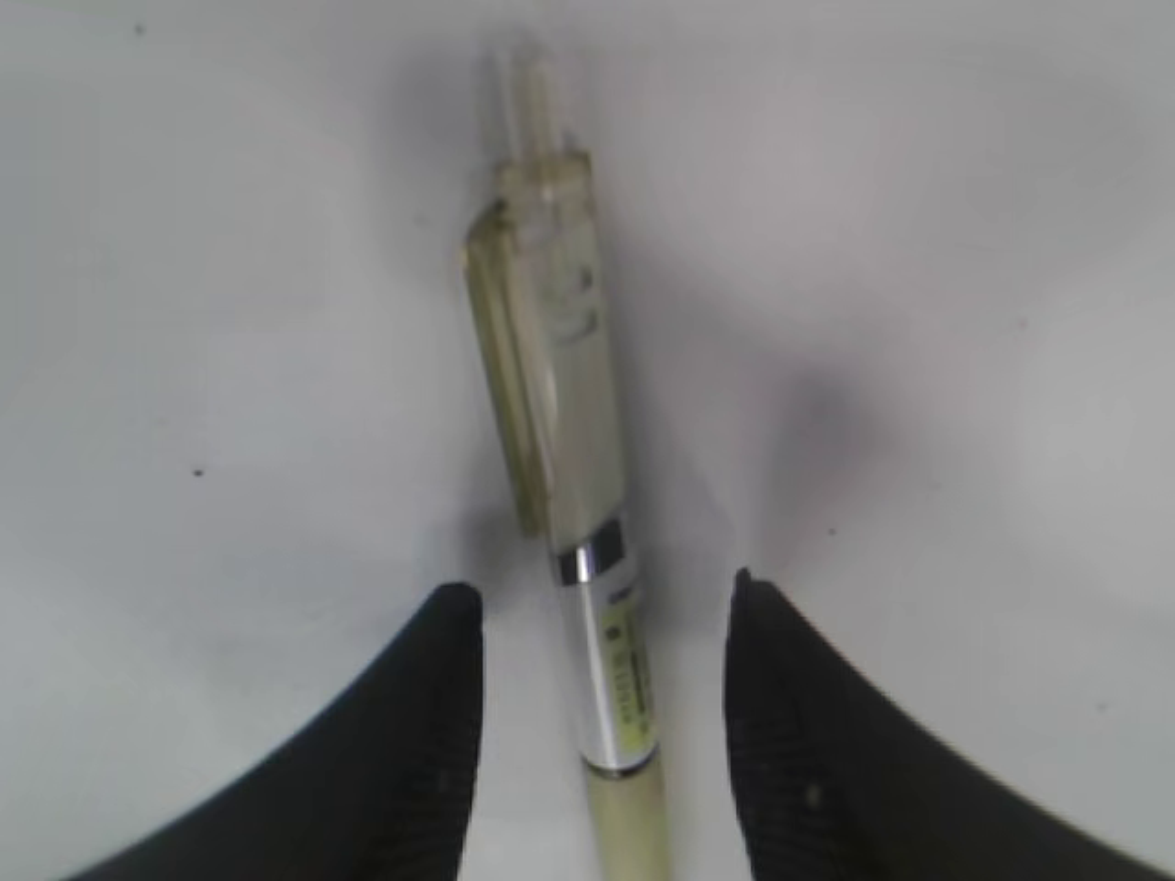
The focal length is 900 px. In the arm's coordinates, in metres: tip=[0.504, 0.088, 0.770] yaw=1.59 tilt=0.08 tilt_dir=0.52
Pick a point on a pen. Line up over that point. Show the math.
Pen: at (584, 553)
Where the gripper would land: (605, 648)
Error right in the image ~ -0.003 m
Error up in the image ~ 0.015 m
Image right, in the arm's axes = (cos(yaw), sin(yaw)) = (cos(1.59), sin(1.59)) = (-0.019, 1.000)
Image up, in the arm's axes = (-sin(yaw), cos(yaw)) = (-1.000, -0.019)
Move = error right * image right + error up * image up = -0.003 * (-0.019, 1.000) + 0.015 * (-1.000, -0.019) = (-0.015, -0.003) m
Target = tip + move = (0.504, 0.088) + (-0.015, -0.003) = (0.489, 0.085) m
Distance to move = sqrt((-0.015)**2 + (-0.003)**2) = 0.015 m
Lined up before the move (within 0.02 m)? 0.015 < 0.02, so yes
